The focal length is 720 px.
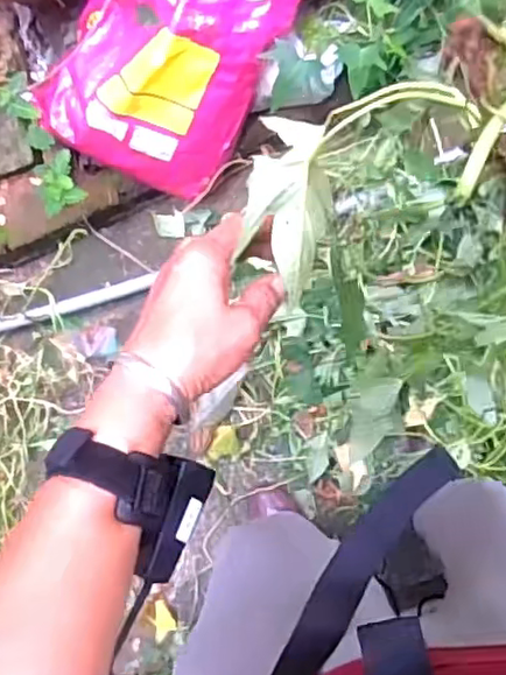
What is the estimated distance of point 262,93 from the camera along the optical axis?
110.0 cm

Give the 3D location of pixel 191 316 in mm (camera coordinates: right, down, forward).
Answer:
(-33, -11, 391)

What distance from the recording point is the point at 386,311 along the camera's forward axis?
3.804 feet

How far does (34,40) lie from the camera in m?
1.209

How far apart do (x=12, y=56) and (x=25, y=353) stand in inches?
19.61

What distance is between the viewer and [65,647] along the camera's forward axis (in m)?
0.309

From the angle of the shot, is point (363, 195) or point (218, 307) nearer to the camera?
point (218, 307)

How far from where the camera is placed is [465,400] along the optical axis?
112.3 centimetres

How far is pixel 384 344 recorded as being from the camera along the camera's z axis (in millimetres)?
1164

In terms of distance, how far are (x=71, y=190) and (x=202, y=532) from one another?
1.997ft

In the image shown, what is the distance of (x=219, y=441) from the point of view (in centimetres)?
122.7

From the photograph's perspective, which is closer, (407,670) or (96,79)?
(407,670)

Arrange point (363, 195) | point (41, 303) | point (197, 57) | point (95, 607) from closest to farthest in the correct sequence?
point (95, 607)
point (197, 57)
point (363, 195)
point (41, 303)

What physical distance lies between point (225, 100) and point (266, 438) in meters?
0.549

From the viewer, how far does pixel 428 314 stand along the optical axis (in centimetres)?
114.2

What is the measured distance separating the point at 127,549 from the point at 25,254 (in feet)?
3.402

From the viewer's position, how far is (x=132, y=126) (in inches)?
42.86

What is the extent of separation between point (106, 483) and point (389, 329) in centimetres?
86.2

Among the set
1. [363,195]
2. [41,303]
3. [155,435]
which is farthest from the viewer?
[41,303]

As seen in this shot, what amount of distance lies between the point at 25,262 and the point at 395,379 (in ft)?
2.273

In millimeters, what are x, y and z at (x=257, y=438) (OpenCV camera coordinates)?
(7, 174, 1234)

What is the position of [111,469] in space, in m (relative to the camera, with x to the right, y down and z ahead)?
(-0.069, 0.065, 0.354)
